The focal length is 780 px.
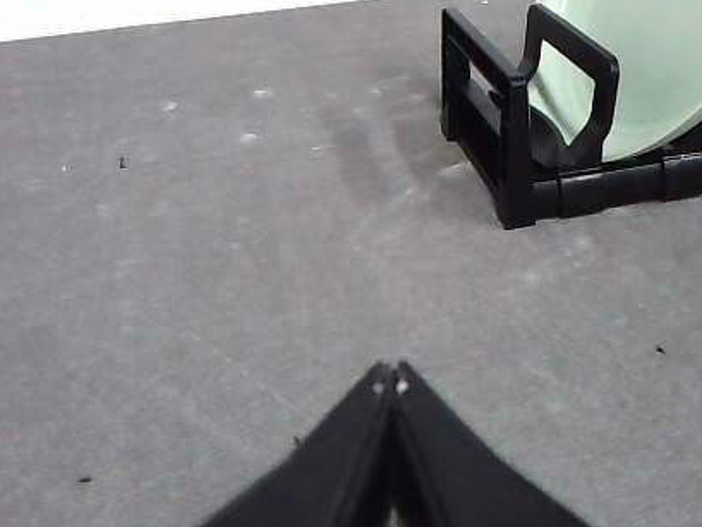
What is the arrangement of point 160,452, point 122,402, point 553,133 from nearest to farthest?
point 160,452
point 122,402
point 553,133

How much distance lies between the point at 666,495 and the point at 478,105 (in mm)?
246

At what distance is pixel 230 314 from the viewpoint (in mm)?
341

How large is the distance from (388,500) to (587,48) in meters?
0.316

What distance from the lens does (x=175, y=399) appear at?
30.1 centimetres

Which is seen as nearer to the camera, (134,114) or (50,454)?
(50,454)

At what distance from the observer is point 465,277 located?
0.352 m

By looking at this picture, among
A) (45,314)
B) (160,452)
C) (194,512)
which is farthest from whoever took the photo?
(45,314)

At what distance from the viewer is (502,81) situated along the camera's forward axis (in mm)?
353

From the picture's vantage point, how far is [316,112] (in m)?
0.515

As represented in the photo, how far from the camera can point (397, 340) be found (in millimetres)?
319

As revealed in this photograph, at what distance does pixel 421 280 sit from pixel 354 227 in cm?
5.7

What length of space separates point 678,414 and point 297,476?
8.70 inches

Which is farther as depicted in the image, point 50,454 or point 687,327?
point 687,327

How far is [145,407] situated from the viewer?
0.299m

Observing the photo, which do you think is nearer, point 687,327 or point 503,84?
point 687,327

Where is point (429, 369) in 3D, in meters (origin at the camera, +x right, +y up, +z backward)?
(0.031, -0.041, -0.304)

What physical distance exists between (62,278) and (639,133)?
0.936 ft

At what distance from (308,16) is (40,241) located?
0.373 meters

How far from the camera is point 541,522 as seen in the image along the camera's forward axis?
0.266 ft

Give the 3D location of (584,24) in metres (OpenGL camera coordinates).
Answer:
(0.139, 0.142, -0.453)

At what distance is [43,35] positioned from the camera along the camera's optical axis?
688 millimetres

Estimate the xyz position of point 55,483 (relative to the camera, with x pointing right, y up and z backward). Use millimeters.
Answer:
(-99, -74, -273)
